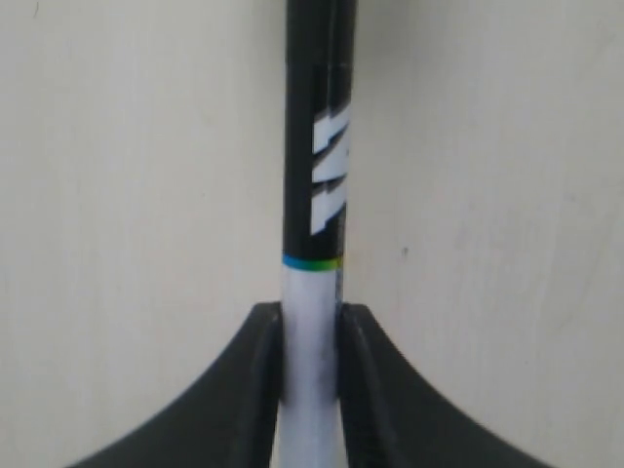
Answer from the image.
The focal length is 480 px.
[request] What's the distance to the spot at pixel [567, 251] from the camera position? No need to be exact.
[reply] 13 cm
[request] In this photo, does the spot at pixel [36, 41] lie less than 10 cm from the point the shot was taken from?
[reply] no
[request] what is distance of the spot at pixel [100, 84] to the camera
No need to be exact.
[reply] 19 cm
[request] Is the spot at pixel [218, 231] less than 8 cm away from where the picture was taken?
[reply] no
